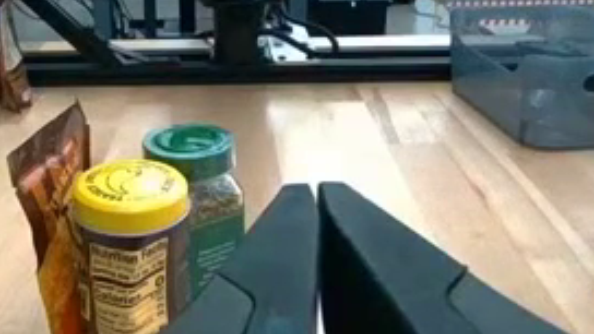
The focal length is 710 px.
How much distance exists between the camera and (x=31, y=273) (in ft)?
1.358

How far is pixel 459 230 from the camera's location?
481mm

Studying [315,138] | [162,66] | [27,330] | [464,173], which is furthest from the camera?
[162,66]

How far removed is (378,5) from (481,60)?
194.4 cm

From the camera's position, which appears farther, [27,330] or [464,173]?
[464,173]

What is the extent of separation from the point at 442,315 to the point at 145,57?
2.367 ft

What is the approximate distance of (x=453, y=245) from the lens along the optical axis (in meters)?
0.463

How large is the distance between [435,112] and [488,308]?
0.634 m

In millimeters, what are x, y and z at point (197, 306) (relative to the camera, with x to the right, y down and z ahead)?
(-10, 13, 68)

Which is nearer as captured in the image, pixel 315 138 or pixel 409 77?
pixel 315 138

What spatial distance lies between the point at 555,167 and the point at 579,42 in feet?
0.417

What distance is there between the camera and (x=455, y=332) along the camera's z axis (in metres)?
0.064

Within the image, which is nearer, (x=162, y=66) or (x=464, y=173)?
(x=464, y=173)

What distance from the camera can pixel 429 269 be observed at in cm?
7.7

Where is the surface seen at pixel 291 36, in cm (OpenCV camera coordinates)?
(-0.8, -15.5, 82.0)

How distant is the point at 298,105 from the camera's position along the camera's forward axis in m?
0.694

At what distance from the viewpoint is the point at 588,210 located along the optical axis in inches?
20.03

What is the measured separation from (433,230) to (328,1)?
6.926ft

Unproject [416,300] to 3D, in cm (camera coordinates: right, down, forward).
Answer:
(1.1, 1.3, 7.0)

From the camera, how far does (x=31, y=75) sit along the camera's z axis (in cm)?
73.9

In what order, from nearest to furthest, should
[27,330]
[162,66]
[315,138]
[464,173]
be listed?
[27,330]
[464,173]
[315,138]
[162,66]

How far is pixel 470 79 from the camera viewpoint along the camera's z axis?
0.688m

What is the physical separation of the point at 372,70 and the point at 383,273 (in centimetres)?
70.8
